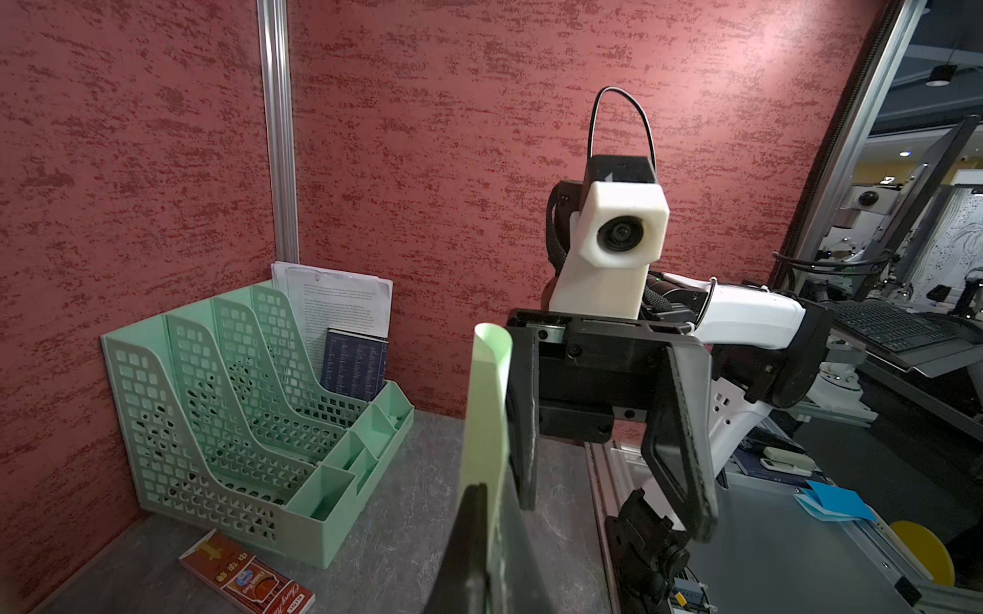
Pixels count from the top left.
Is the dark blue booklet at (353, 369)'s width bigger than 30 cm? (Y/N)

N

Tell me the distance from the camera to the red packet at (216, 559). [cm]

47.3 cm

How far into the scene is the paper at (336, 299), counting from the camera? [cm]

73.0 cm

